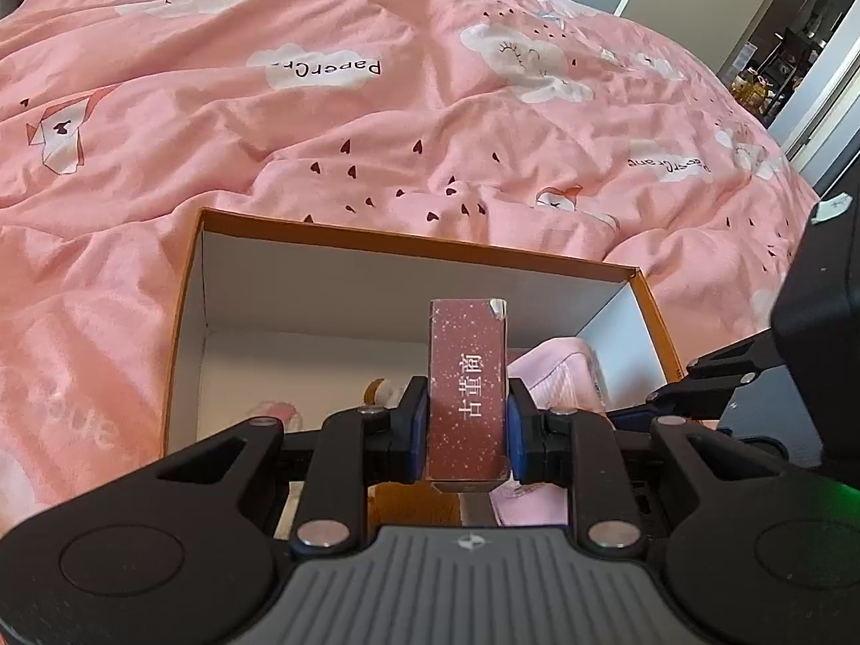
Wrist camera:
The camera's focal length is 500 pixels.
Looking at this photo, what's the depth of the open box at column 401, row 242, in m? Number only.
0.286
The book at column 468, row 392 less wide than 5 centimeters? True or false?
True
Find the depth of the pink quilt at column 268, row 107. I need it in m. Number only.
0.465
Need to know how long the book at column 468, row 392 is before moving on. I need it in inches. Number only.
2.1
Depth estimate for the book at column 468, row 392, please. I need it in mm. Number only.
131
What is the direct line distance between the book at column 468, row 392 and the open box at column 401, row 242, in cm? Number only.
16.7
